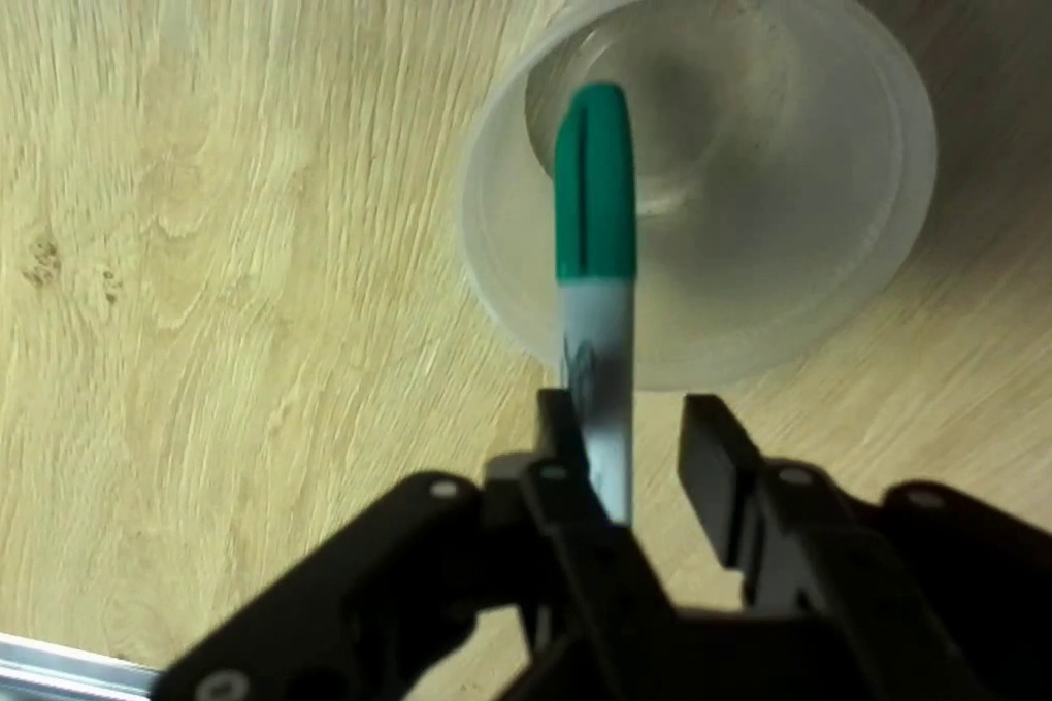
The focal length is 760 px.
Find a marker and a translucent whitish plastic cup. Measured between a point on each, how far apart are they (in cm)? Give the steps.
Marker: at (593, 142), depth: about 17.8 cm
Translucent whitish plastic cup: at (773, 84), depth: about 24.0 cm
Difference across the image: about 7.6 cm
Depth difference = 24.0 - 17.8 = 6.2 cm
Total distance = sqrt(difference across the image^2 + depth difference^2) = sqrt(7.6^2 + 6.2^2) = 9.8 cm
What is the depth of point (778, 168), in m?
0.25
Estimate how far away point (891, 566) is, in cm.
9.6
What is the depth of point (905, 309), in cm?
28.9
